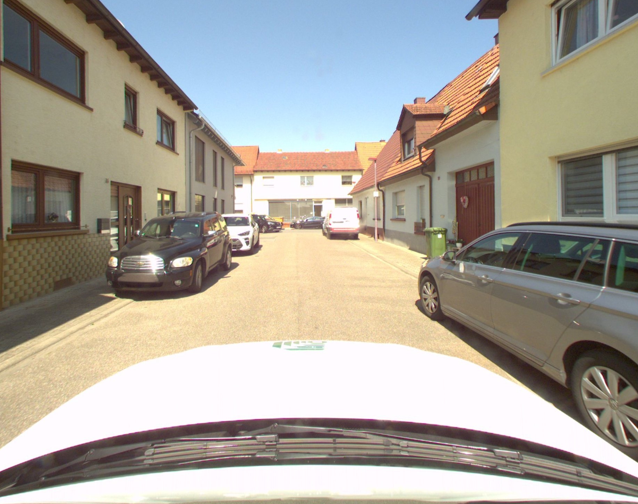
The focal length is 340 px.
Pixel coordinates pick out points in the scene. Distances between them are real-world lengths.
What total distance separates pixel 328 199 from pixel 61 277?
32.7 m

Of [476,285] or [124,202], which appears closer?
[476,285]

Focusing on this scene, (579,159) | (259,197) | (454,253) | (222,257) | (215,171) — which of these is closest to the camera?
(454,253)

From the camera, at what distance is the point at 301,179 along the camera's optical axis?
38.2m

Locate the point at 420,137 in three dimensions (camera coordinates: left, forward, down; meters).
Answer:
(-4.22, 14.11, -4.81)

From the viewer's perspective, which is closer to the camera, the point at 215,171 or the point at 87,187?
the point at 87,187

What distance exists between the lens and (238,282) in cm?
758

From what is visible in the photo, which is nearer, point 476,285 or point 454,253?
point 476,285

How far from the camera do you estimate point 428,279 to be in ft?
17.2

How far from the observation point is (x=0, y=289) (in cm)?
518

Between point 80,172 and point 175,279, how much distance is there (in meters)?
3.82

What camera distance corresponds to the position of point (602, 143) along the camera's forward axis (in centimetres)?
551

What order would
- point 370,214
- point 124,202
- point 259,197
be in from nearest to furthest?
point 124,202 < point 370,214 < point 259,197

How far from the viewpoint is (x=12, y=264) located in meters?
5.50

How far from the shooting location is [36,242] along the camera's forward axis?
605 cm

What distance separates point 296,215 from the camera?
38.3 metres

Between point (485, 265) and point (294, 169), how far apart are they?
1386 inches

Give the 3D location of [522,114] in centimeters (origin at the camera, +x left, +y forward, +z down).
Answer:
(-428, 718, -288)

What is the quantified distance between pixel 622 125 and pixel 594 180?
1.05 meters

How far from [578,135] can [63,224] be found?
10183mm

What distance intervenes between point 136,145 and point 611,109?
11074 millimetres

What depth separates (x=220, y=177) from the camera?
21015mm

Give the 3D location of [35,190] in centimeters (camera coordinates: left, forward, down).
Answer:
(565, 619, -120)
